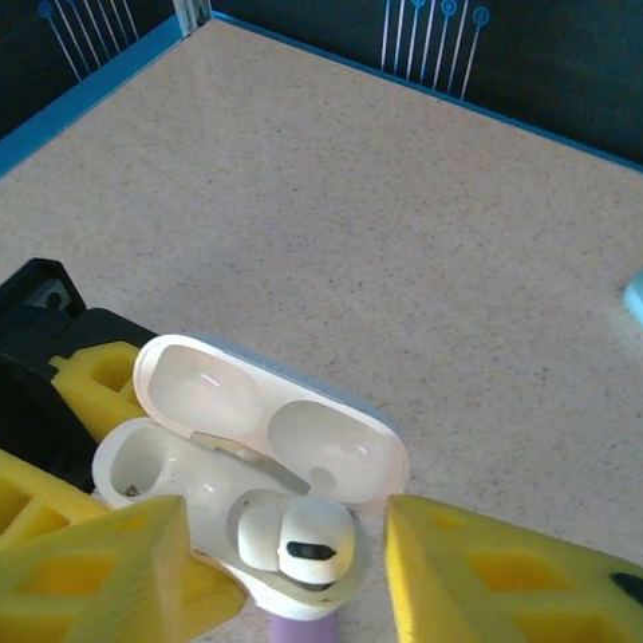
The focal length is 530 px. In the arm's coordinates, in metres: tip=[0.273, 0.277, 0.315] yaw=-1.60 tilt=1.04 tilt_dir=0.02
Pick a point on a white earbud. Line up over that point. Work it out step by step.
White earbud: at (296, 536)
Spot straight below the gripper: (288, 529)
Error right in the image ~ 0.002 m
Error up in the image ~ -0.002 m
Image right, in the arm's axes = (cos(yaw), sin(yaw)) = (cos(-1.60), sin(-1.60)) = (-0.029, -1.000)
Image up, in the arm's axes = (-sin(yaw), cos(yaw)) = (1.000, -0.029)
Move = error right * image right + error up * image up = 0.002 * (-0.029, -1.000) + (-0.002) * (1.000, -0.029) = (-0.002, -0.002) m
Target = tip + move = (0.273, 0.277) + (-0.002, -0.002) = (0.271, 0.275) m
Distance to move = sqrt((-0.002)**2 + (-0.002)**2) = 0.003 m
Lined up to begin with (within 0.02 m)? 0.003 < 0.02, so yes
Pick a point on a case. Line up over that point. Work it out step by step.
Case: at (169, 469)
Spot straight below the gripper: (288, 529)
Error right in the image ~ -0.025 m
Error up in the image ~ 0.013 m
Image right, in the arm's axes = (cos(yaw), sin(yaw)) = (cos(-1.60), sin(-1.60)) = (-0.029, -1.000)
Image up, in the arm's axes = (-sin(yaw), cos(yaw)) = (1.000, -0.029)
Move = error right * image right + error up * image up = -0.025 * (-0.029, -1.000) + 0.013 * (1.000, -0.029) = (0.014, 0.025) m
Target = tip + move = (0.273, 0.277) + (0.014, 0.025) = (0.287, 0.302) m
Distance to move = sqrt(0.014**2 + 0.025**2) = 0.029 m
Lined up to begin with (within 0.02 m)? 0.029 >= 0.02, so no
